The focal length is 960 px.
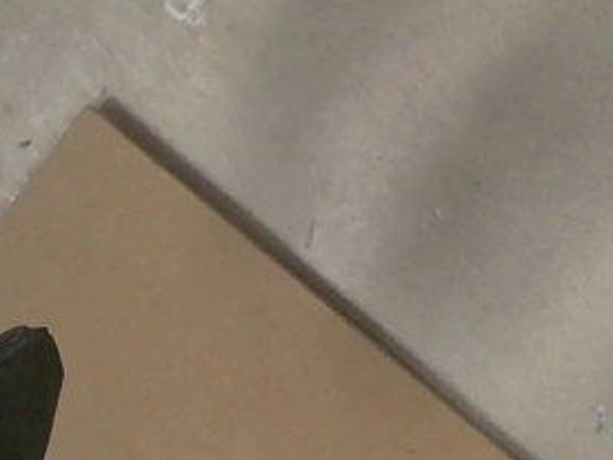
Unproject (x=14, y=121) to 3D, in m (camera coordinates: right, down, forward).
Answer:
(-0.066, -0.025, 0.222)

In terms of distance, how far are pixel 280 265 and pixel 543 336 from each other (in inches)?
2.36

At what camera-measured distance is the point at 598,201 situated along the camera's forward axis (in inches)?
7.76

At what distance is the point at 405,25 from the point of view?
197 millimetres

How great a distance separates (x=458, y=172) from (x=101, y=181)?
3.14 inches

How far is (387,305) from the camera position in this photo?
0.21 metres

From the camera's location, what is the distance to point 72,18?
21.3 cm

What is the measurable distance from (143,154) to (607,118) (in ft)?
0.33

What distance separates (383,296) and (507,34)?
0.06 metres

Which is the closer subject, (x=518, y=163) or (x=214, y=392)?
(x=518, y=163)

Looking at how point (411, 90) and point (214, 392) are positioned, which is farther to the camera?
point (214, 392)

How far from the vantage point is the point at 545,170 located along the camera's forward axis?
19.8 cm

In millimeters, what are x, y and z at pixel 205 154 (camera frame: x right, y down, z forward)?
(-22, -17, 214)

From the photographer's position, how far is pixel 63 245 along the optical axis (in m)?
0.23

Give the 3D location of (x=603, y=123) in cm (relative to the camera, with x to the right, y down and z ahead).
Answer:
(6.2, -2.2, 19.3)

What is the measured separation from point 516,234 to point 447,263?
0.64 inches

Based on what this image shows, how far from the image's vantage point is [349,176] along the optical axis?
20.8 centimetres

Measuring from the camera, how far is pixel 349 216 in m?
0.21

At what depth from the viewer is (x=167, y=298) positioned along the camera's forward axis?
22.3cm

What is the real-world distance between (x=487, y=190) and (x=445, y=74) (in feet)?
0.09
